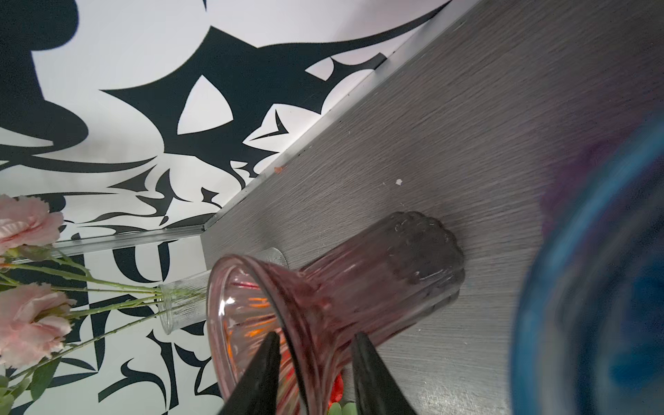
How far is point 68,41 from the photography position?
7.44 inches

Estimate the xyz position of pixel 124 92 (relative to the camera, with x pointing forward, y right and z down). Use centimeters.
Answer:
(24.7, -20.8, -11.8)

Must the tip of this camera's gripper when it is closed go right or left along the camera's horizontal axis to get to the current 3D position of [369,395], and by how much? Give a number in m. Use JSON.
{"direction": "right", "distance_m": 0.017}

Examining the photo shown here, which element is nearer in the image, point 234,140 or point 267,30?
point 267,30

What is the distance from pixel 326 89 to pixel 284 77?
2.53 inches

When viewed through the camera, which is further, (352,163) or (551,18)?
(352,163)

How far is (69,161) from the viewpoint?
32.4cm

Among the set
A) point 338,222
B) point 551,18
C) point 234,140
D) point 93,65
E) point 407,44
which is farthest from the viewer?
point 234,140

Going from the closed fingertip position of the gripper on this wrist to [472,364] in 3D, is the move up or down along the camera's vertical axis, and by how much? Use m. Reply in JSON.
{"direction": "down", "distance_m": 0.095}

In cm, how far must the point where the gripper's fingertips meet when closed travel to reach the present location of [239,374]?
6.5

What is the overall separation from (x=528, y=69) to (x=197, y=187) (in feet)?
1.841

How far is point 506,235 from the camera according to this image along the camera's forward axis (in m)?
0.205

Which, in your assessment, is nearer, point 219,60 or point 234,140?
point 219,60

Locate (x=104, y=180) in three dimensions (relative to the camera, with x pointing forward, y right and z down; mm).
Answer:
(393, -364, -48)

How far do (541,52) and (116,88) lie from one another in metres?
0.389

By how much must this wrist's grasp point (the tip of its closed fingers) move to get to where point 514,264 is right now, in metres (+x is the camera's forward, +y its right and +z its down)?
(0.109, 0.173, -0.005)

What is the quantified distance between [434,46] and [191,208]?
24.95 inches

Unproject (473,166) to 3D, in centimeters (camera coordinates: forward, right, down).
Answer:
(21.9, 14.7, -3.9)

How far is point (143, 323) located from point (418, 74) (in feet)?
2.917

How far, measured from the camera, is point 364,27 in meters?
0.246

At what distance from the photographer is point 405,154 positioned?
26.6 centimetres

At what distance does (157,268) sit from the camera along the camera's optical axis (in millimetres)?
741

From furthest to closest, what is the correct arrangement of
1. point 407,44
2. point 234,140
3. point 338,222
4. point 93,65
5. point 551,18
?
point 234,140 → point 338,222 → point 407,44 → point 93,65 → point 551,18

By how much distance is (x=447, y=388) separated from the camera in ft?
0.826

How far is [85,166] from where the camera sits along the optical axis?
0.342m

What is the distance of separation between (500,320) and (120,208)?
68.2 centimetres

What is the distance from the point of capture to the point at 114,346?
0.636 metres
